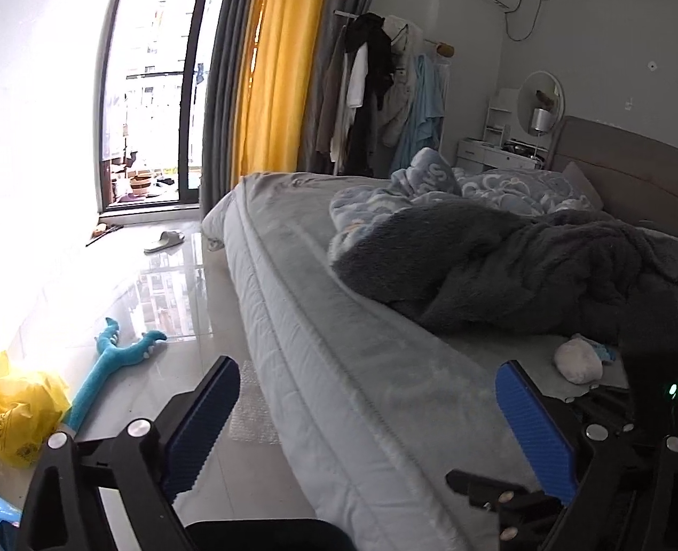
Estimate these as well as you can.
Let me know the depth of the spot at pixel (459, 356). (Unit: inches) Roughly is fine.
I'd say 14 inches.
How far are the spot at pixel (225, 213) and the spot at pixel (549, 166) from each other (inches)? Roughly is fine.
approx 80 inches
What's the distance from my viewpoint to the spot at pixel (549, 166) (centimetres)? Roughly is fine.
Its depth is about 182 centimetres.
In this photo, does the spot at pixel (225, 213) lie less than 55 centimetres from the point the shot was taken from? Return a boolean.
False
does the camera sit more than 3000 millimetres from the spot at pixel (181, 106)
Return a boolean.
False
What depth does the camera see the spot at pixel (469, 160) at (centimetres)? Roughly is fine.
The camera is 235 centimetres from the spot at pixel (469, 160).
